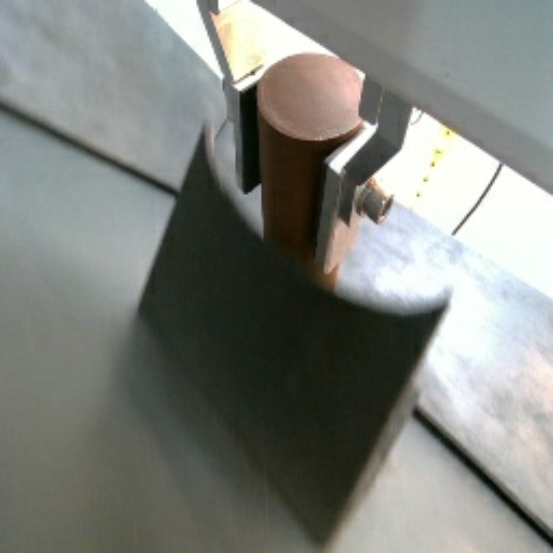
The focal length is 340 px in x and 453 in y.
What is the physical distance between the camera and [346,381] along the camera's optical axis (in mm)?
115

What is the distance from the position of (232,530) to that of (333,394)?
1.80 inches

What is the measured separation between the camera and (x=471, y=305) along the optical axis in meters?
0.365

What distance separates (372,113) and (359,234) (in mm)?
342

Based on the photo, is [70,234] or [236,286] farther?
[70,234]

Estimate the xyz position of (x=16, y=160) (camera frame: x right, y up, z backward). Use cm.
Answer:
(-17.5, 6.1, -23.1)

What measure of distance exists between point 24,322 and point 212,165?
0.087 meters

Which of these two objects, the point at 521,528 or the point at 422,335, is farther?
the point at 521,528

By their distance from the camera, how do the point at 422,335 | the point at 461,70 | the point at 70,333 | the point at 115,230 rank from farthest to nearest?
the point at 115,230
the point at 70,333
the point at 422,335
the point at 461,70

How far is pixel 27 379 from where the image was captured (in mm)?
98

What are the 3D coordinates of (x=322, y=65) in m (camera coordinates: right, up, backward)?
(0.020, 0.062, -0.130)

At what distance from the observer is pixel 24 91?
317 mm

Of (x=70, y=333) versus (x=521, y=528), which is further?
(x=521, y=528)

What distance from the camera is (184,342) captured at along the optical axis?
154 millimetres

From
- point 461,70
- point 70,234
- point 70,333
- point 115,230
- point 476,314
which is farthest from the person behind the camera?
point 476,314

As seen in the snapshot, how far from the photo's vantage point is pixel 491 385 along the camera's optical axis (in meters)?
0.314

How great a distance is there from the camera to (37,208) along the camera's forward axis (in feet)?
0.630

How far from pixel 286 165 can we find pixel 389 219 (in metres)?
0.361

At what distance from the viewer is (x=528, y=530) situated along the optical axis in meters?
0.248

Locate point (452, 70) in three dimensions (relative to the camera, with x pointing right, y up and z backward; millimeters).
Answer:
(33, 29, -61)

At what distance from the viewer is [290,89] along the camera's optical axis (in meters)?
0.122

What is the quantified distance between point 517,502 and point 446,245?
0.225 meters

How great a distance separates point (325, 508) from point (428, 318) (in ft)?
0.194
